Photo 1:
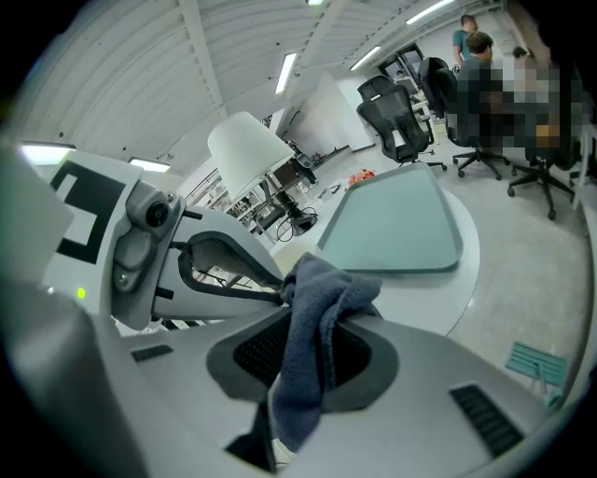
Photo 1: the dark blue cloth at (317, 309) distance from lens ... 0.084 metres
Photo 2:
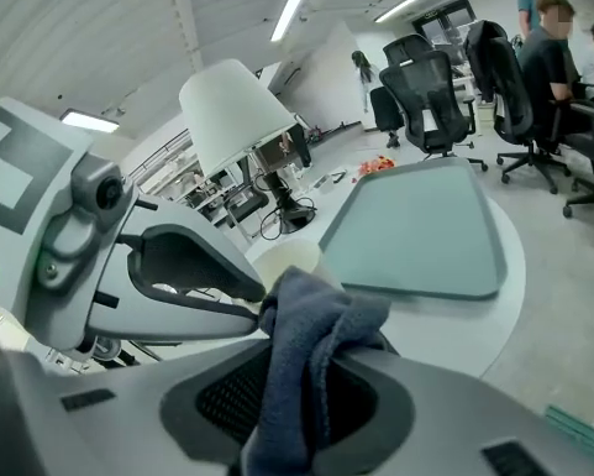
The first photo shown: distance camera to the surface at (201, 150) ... 2.866 metres
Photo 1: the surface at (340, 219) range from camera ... 0.335 metres
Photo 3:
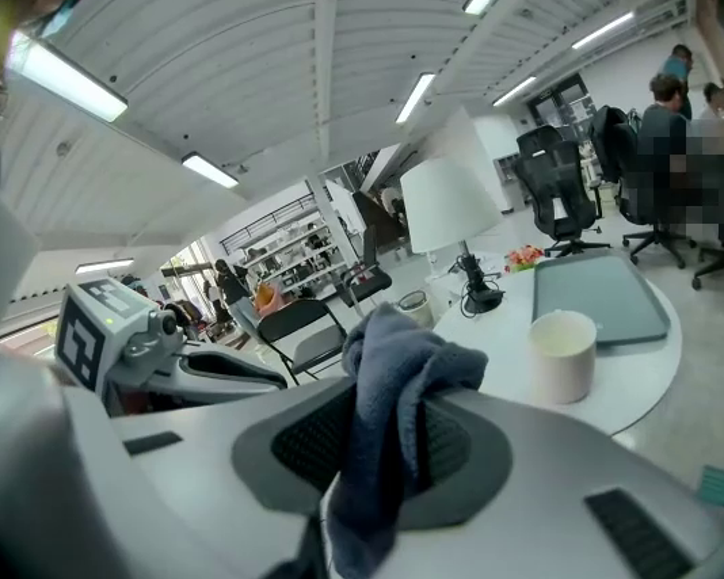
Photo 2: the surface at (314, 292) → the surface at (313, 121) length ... 5.965 metres
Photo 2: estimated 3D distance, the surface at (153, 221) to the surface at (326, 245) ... 0.248 metres
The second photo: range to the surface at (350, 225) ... 0.319 metres
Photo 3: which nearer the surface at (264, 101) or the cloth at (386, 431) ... The cloth at (386, 431)
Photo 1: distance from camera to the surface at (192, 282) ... 0.082 metres
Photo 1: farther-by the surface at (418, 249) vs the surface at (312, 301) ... 0.067 metres
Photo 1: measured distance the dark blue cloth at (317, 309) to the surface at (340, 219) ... 0.280 metres
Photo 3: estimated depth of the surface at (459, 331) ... 0.416 metres
